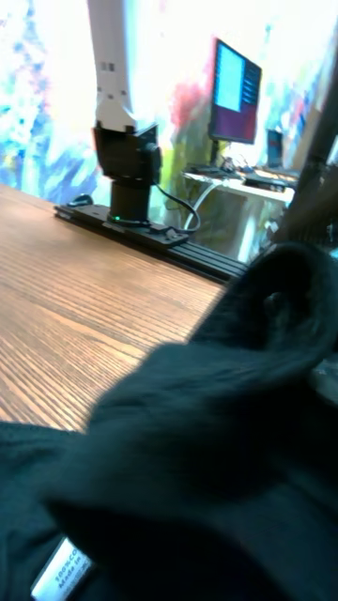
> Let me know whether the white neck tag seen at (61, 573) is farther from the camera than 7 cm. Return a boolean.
true
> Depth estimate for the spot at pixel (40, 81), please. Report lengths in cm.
Depth: 85.5 cm.
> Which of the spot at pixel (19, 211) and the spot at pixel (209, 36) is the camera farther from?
I think the spot at pixel (209, 36).
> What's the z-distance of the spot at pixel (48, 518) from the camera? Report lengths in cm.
Looks like 14.4 cm.
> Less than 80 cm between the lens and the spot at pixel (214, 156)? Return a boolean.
false
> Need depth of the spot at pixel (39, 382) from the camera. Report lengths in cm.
Roughly 22.0 cm.
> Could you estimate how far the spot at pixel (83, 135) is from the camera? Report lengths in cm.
101.3 cm from the camera.
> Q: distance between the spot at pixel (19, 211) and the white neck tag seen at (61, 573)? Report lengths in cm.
My estimate is 56.0 cm.
